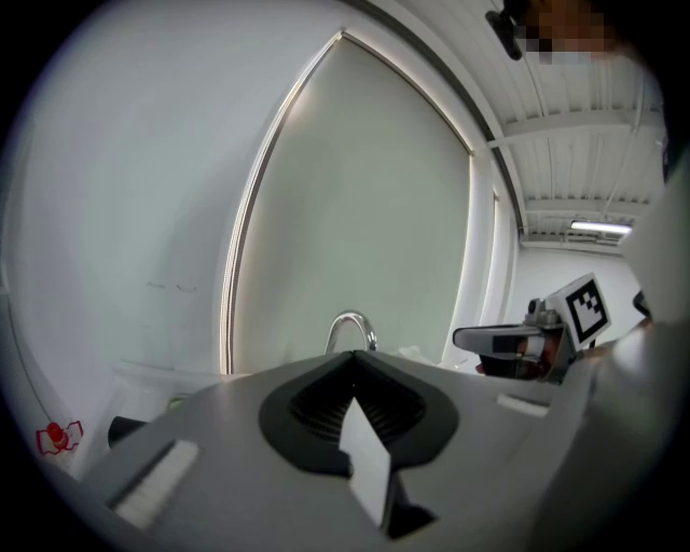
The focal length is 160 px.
- If you measured straight from pixel <443, 339> to pixel <364, 182> with a ruler, what would you get?
- I get 1.279 m.
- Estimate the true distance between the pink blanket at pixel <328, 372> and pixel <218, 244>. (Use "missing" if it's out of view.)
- missing
